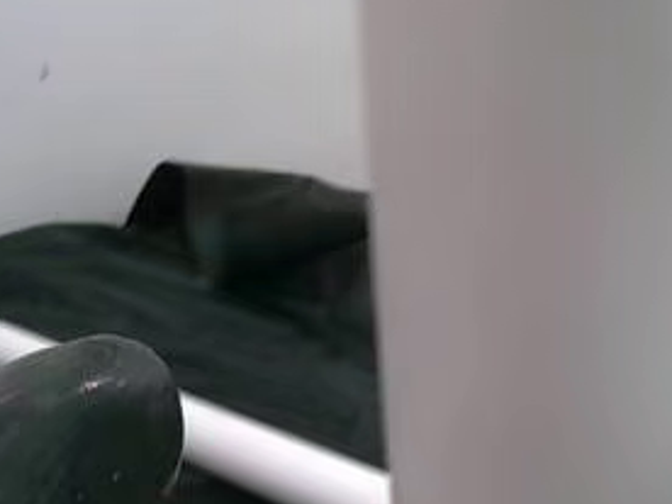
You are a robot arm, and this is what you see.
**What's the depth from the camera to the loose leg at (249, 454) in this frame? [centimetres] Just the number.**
48.0

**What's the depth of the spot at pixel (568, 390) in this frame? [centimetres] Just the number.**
7.3

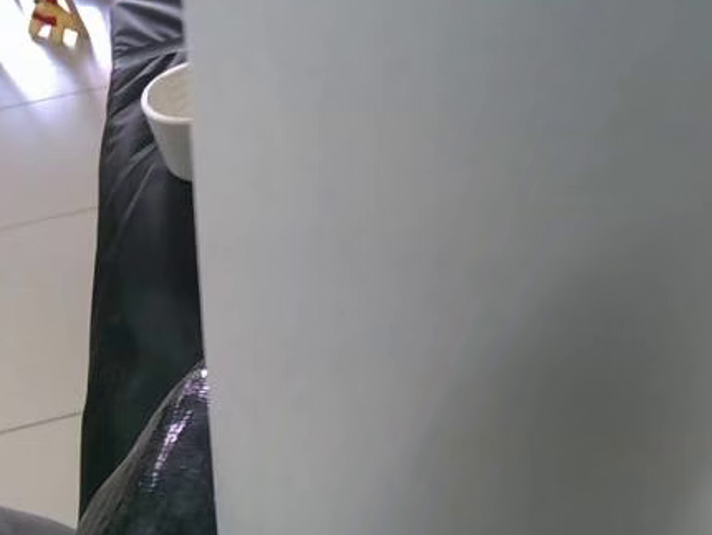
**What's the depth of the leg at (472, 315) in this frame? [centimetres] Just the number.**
5.4

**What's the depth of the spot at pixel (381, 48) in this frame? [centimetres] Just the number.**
5.0

